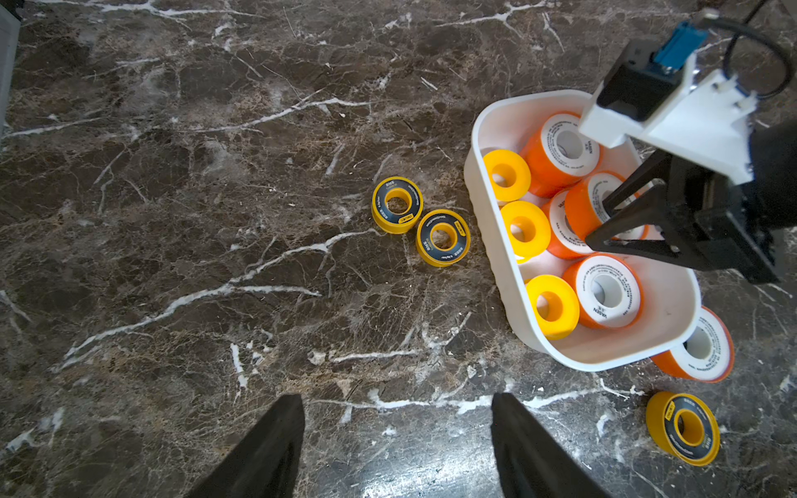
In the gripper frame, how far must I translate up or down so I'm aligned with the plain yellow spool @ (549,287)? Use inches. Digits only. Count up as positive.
-2.7
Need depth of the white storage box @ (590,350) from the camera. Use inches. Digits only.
10.0
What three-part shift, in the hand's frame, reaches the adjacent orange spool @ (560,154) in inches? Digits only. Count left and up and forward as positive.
-6.7, +1.5, +9.2
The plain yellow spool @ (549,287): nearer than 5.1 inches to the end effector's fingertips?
No.
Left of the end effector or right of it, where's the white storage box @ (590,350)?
right
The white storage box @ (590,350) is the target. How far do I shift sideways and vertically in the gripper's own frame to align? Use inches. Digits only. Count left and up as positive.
-7.0, -4.1
